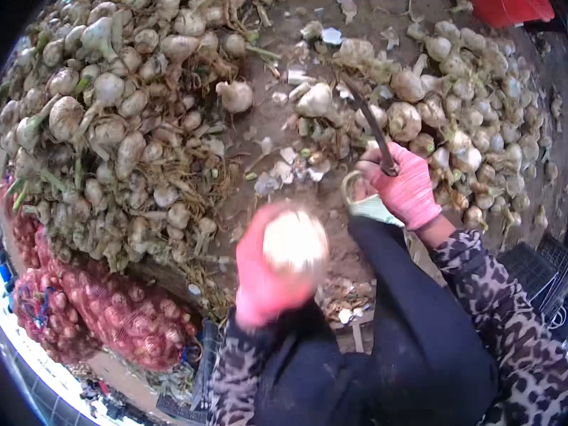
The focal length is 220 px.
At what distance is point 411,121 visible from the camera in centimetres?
29.1

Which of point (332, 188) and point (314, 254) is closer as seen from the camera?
point (314, 254)

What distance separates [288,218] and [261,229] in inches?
1.05

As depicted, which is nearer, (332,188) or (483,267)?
(483,267)

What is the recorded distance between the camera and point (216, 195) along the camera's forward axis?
17.12 inches

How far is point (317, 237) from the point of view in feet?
0.599

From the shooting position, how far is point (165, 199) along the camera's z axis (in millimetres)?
419

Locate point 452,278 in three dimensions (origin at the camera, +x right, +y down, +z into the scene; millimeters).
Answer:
(211, 85, 206)

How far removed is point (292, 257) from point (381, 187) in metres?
0.138

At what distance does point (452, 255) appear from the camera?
19.5cm

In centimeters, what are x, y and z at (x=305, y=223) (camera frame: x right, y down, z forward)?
(1.8, 0.9, 18.7)

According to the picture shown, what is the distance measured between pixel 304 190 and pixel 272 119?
0.148 m

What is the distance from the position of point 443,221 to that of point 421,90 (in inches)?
9.20

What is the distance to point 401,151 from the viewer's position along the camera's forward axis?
0.213 m

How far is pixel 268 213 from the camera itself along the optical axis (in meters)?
0.198

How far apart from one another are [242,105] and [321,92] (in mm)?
132

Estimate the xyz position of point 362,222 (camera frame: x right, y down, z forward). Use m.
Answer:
(0.102, 0.012, 0.269)

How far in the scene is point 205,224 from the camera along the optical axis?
0.439 metres

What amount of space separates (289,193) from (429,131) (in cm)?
30.8

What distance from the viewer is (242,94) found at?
0.315 m
